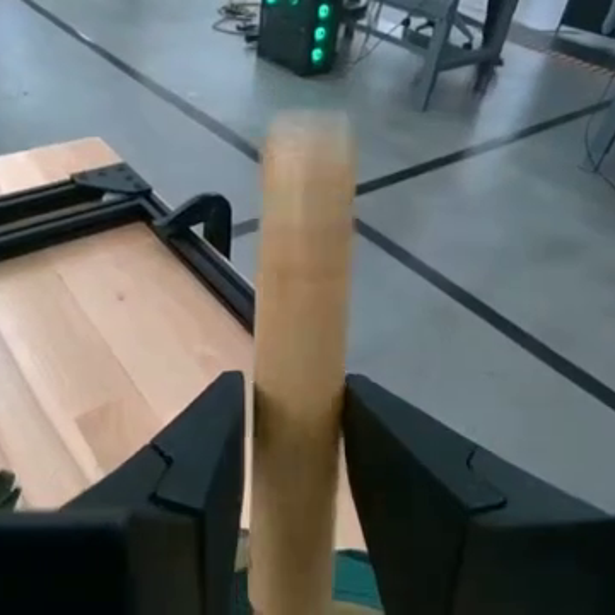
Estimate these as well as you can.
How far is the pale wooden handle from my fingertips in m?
0.019m in a straight line.
